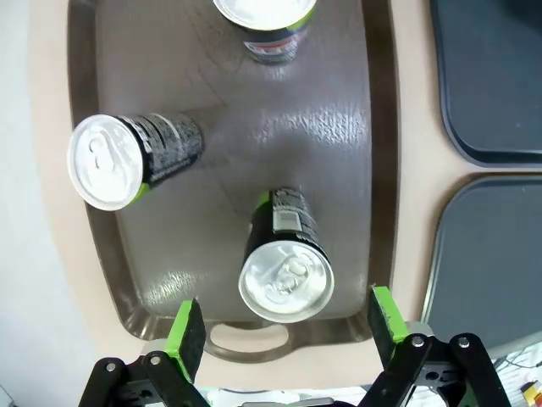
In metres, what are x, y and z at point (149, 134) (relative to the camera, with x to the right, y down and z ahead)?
(-0.072, -0.048, 0.158)

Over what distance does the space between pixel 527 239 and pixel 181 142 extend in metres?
0.39

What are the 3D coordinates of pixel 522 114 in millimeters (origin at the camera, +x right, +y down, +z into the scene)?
(257, -110, 233)

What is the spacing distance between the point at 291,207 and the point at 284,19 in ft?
0.41

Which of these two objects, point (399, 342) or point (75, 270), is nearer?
point (399, 342)

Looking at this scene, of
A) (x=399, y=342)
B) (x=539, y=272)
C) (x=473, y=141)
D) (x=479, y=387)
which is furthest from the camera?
(x=539, y=272)

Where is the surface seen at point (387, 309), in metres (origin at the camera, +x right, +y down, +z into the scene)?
(0.043, 0.035, 0.112)

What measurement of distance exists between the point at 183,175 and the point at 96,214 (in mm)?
99

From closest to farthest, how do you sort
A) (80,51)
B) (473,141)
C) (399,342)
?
1. (399,342)
2. (80,51)
3. (473,141)

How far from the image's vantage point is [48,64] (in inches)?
8.95

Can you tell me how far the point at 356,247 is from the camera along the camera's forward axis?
28.6 cm

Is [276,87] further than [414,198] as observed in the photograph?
No

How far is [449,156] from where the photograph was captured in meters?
0.26

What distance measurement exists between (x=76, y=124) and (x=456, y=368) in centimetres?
31.4

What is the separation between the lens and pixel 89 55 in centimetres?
22.0

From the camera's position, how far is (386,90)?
22.7 cm

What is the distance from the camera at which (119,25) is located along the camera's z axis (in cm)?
21.6

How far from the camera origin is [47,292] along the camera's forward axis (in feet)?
1.09

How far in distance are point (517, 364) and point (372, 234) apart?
71.3cm

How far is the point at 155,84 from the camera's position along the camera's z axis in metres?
0.24

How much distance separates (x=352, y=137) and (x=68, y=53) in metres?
0.27

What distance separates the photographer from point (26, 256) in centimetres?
31.3

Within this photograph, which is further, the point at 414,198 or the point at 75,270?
the point at 75,270
